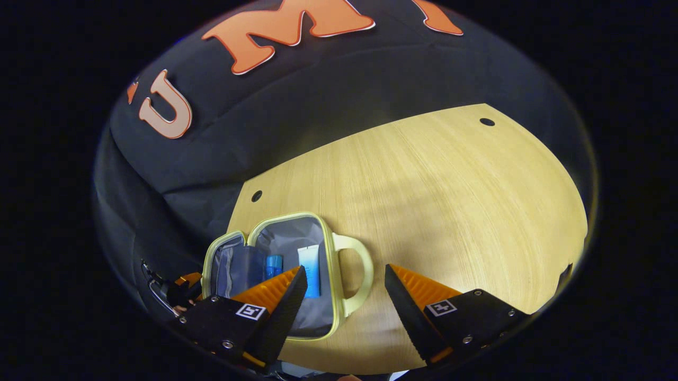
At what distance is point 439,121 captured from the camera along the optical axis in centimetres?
40.5

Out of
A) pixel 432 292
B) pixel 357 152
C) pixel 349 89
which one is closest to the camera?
pixel 432 292

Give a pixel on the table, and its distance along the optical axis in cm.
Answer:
[449, 211], 25.6 cm

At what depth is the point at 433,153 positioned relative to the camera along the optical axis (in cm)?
35.0

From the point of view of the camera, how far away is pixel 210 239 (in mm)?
506

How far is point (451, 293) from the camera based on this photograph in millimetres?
77

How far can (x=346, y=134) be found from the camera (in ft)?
1.58

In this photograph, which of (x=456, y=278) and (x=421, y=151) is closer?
(x=456, y=278)

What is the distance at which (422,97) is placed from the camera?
363mm

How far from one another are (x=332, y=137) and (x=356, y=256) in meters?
0.38

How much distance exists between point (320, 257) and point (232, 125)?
17.42 inches

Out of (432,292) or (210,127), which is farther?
(210,127)

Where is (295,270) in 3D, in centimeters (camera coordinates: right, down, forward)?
(-4.0, 7.7, 13.5)

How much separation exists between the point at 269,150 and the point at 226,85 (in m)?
0.28

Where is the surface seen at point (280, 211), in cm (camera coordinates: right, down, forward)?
(-16.3, 5.0, 43.9)

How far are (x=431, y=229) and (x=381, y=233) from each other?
0.294 ft

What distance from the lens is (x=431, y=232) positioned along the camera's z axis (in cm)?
25.1

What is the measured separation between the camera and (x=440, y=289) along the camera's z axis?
0.09 metres
